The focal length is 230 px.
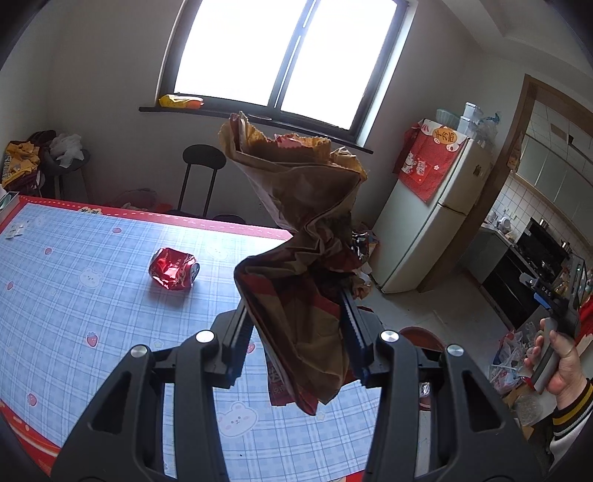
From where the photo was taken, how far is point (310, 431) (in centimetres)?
26.6

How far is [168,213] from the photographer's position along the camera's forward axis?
108.2 centimetres

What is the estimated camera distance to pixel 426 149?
4.500ft

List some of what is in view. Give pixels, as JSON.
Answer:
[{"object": "blue checked table", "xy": [74, 296]}]

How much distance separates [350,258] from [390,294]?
1.877m

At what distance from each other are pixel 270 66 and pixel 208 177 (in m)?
0.807

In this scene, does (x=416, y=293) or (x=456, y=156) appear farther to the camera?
(x=416, y=293)

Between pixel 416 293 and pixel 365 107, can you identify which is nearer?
pixel 365 107

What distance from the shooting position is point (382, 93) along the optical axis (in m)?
1.328

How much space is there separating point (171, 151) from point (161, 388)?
4.517ft

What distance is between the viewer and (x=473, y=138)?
107.1 centimetres

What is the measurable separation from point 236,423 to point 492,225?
3.545 m

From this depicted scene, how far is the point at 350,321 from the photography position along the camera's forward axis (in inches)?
3.39

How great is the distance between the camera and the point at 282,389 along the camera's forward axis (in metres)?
0.102

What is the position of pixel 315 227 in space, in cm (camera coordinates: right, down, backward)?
(0.9, -0.5, -10.5)

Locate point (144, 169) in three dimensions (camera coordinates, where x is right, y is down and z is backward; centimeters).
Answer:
(-92.0, -41.2, -110.7)

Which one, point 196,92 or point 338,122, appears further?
point 338,122

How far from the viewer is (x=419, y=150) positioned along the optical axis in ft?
4.670
